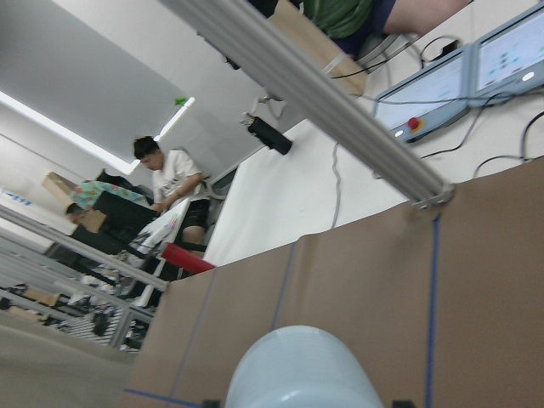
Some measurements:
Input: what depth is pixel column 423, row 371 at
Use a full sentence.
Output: Along the camera's viewing axis, pixel column 423, row 371 is 553 mm out.
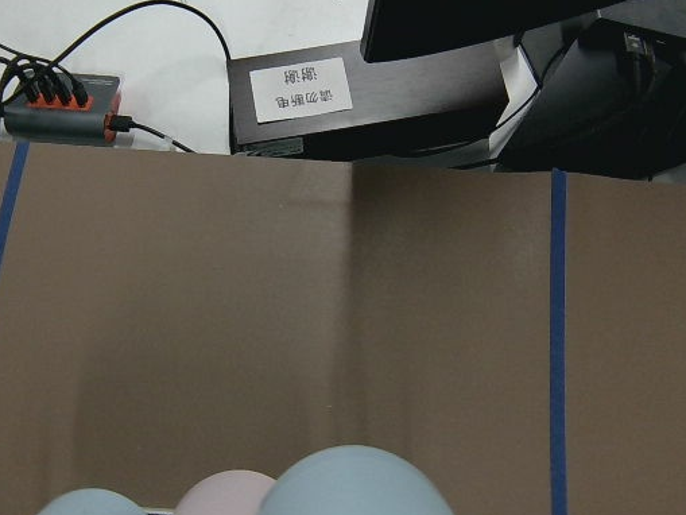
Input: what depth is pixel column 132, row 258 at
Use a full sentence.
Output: Along the camera's viewing axis, pixel column 132, row 258 is 441 mm out.
